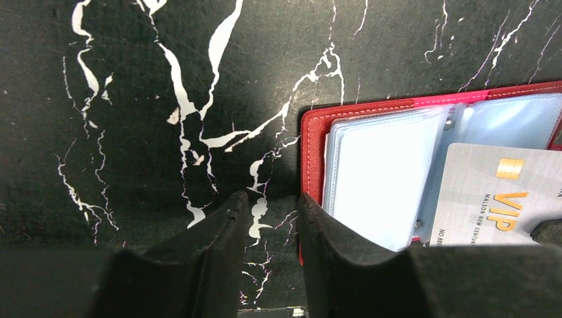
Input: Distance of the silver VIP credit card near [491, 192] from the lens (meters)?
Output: 0.143 m
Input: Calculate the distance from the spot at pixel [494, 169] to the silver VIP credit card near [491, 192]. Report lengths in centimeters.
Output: 1.3 cm
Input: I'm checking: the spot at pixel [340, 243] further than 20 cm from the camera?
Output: No
